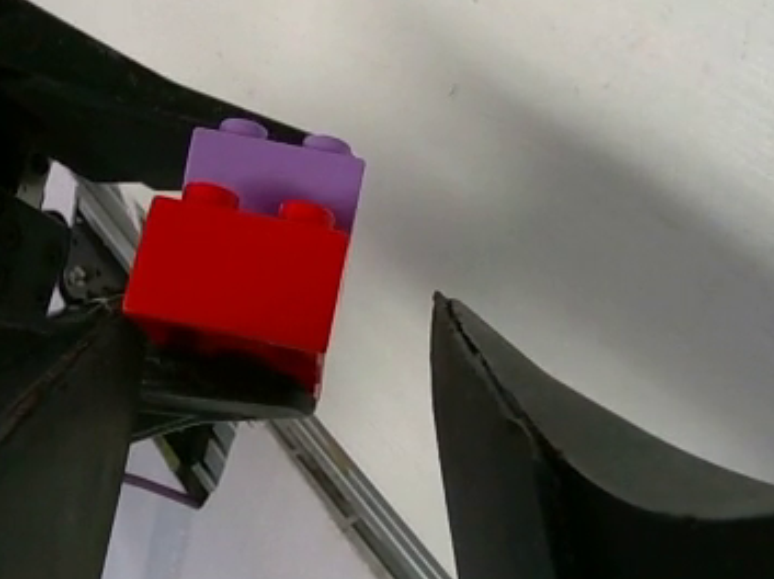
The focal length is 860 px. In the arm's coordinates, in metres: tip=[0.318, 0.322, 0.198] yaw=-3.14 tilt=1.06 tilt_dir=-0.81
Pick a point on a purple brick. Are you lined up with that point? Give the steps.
Purple brick: pixel (270, 174)
Where the gripper would land if it went straight down: (760, 205)
Error right in the picture ≈ -0.009 m
Error up in the picture ≈ 0.023 m
Picture right, in the arm's axes = (cos(yaw), sin(yaw)) = (cos(-3.14), sin(-3.14)) = (-1.000, -0.002)
Picture up, in the arm's axes = (-sin(yaw), cos(yaw)) = (0.002, -1.000)
Move = error right * picture right + error up * picture up = -0.009 * (-1.000, -0.002) + 0.023 * (0.002, -1.000) = (0.009, -0.023) m
New position = tip + move = (0.318, 0.322) + (0.009, -0.023) = (0.327, 0.299) m
Length of the move = sqrt(0.009^2 + (-0.023)^2) = 0.025 m
Lined up (within 0.02 m)? 0.025 >= 0.02, so no
